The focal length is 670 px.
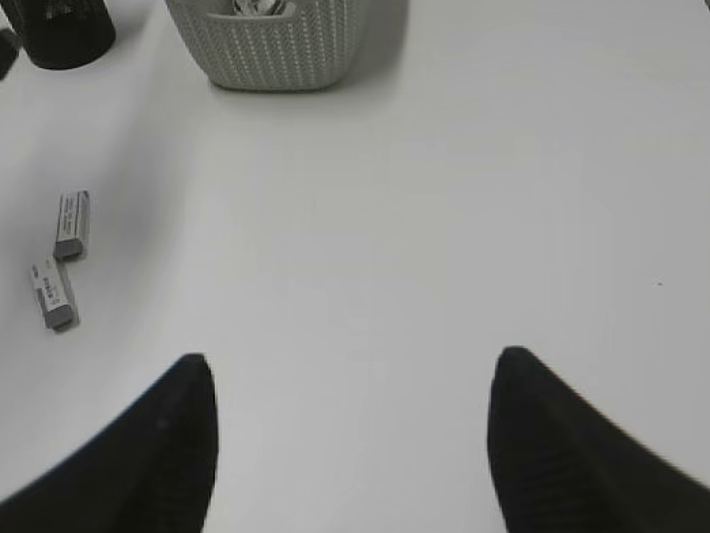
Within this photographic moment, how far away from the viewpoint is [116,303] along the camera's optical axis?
417 millimetres

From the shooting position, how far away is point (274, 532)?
32.5 centimetres

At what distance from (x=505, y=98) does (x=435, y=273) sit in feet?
0.569

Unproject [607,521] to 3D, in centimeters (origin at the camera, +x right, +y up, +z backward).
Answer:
(2.7, -2.7, -7.2)

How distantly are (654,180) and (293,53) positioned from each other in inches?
10.54

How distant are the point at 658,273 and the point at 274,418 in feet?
0.784

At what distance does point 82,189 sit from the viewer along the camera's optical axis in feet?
1.585

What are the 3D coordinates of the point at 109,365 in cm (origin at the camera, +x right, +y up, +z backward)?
(-14.2, -5.7, -39.0)

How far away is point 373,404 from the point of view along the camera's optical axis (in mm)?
360

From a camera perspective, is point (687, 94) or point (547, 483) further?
point (687, 94)

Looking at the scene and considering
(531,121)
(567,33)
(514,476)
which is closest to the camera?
(514,476)

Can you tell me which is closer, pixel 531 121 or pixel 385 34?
pixel 531 121

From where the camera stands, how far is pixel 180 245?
44.1cm

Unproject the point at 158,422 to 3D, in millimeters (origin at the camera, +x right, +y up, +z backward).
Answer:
(-27, -21, -92)

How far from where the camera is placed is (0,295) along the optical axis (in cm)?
42.8

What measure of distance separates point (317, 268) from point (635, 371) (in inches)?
7.58

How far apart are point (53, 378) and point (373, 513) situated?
7.87 inches

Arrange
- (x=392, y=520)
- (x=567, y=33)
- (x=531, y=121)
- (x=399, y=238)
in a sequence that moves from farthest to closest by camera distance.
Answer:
(x=567, y=33) → (x=531, y=121) → (x=399, y=238) → (x=392, y=520)

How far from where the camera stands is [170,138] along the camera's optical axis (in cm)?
50.9

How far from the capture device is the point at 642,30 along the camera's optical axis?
538 millimetres

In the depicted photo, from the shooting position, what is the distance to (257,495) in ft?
1.103

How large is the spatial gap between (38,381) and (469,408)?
0.802 feet

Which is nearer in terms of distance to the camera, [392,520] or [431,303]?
[392,520]
